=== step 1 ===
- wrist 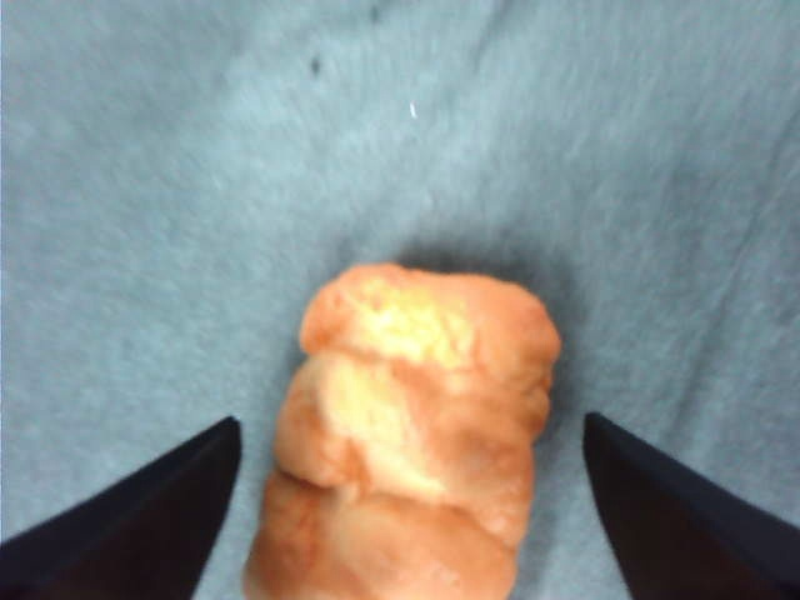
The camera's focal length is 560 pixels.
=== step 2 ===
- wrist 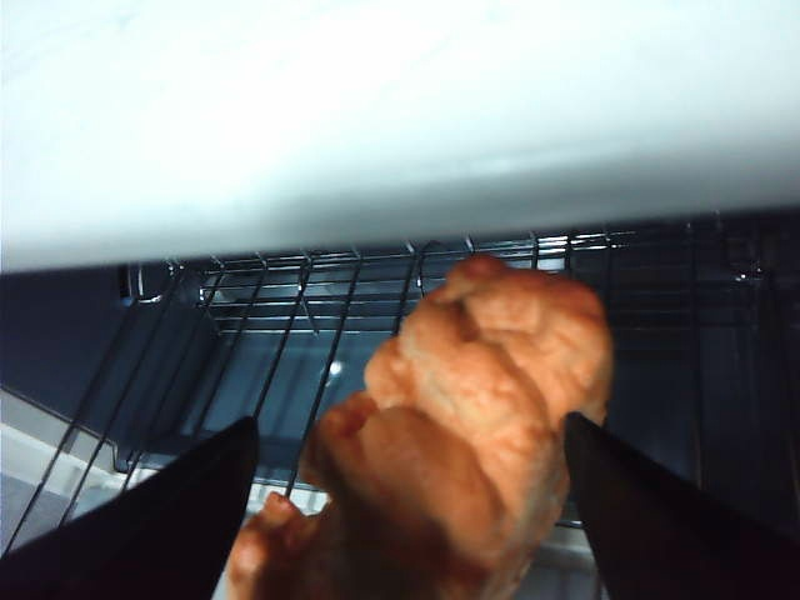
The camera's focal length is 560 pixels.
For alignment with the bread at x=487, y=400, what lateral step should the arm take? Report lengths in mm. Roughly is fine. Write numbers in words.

right fourteen millimetres

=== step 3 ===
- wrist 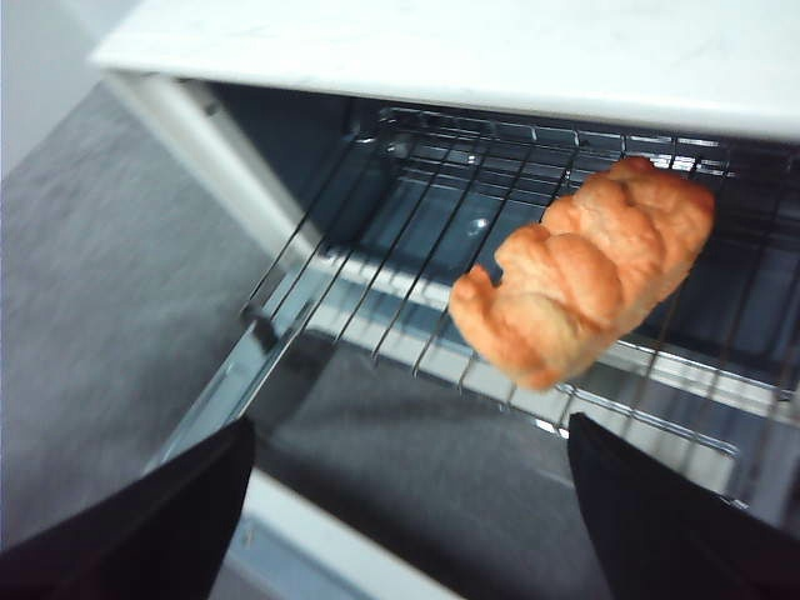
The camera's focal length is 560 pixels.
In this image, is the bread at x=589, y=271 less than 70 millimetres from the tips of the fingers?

no

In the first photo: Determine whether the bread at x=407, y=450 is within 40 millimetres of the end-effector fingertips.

yes

